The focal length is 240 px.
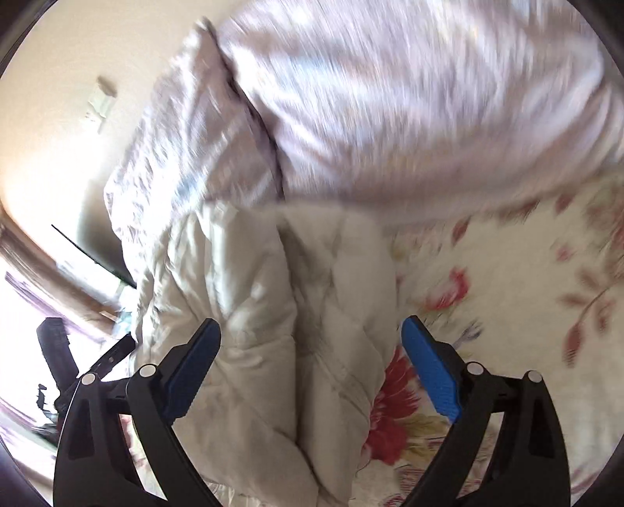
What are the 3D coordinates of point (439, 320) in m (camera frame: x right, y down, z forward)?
(0.097, 0.051, 0.158)

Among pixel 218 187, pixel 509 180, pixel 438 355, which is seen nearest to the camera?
pixel 438 355

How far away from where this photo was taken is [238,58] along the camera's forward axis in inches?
8.57

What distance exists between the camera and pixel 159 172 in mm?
371

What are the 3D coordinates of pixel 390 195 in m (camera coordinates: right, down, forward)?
(0.088, -0.064, 0.252)

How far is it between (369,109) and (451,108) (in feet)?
0.274

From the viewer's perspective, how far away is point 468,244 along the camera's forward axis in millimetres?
176

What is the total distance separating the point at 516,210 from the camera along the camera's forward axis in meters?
0.160

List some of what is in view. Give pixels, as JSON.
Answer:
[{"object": "wall switch", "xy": [101, 101]}]

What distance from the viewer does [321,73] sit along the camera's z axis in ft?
0.640

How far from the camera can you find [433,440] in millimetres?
107

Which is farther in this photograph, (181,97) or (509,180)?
(181,97)

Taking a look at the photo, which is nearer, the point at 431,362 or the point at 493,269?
the point at 431,362

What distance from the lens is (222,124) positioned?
11.53 inches

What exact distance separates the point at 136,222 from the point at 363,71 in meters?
0.616

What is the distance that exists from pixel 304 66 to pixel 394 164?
0.145m

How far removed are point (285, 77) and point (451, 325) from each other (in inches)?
11.42

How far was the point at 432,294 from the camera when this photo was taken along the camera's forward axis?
0.567 feet
